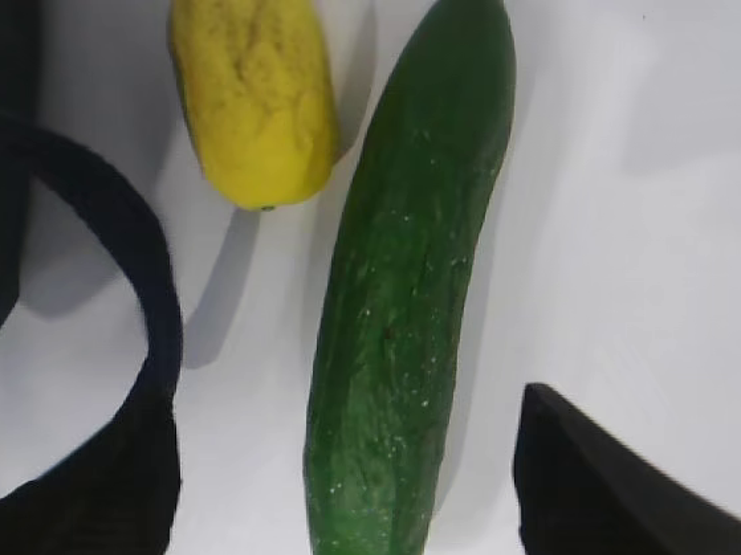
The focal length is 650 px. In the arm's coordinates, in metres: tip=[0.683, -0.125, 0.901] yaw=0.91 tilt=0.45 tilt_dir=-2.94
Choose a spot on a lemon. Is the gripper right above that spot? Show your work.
Lemon: at (255, 100)
Going straight down, the gripper lands at: (412, 357)
Offset right in the image ~ -0.045 m
Offset up in the image ~ 0.070 m
Image right, in the arm's axes = (cos(yaw), sin(yaw)) = (cos(0.91), sin(0.91)) = (0.614, 0.790)
Image up, in the arm's axes = (-sin(yaw), cos(yaw)) = (-0.790, 0.614)
Move = offset right * image right + offset up * image up = -0.045 * (0.614, 0.790) + 0.070 * (-0.790, 0.614) = (-0.083, 0.007) m
Target = tip + move = (0.683, -0.125) + (-0.083, 0.007) = (0.600, -0.118) m
Distance to move = sqrt((-0.083)**2 + 0.007**2) = 0.083 m
Lined up (within 0.02 m)? 0.083 >= 0.02, so no
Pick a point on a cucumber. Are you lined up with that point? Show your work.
Cucumber: at (406, 306)
Going straight down, the gripper lands at: (412, 357)
Offset right in the image ~ -0.002 m
Offset up in the image ~ 0.014 m
Image right, in the arm's axes = (cos(yaw), sin(yaw)) = (cos(0.91), sin(0.91)) = (0.614, 0.790)
Image up, in the arm's axes = (-sin(yaw), cos(yaw)) = (-0.790, 0.614)
Move = offset right * image right + offset up * image up = -0.002 * (0.614, 0.790) + 0.014 * (-0.790, 0.614) = (-0.012, 0.007) m
Target = tip + move = (0.683, -0.125) + (-0.012, 0.007) = (0.671, -0.118) m
Distance to move = sqrt((-0.012)**2 + 0.007**2) = 0.014 m
Lined up (within 0.02 m)? 0.014 < 0.02, so yes
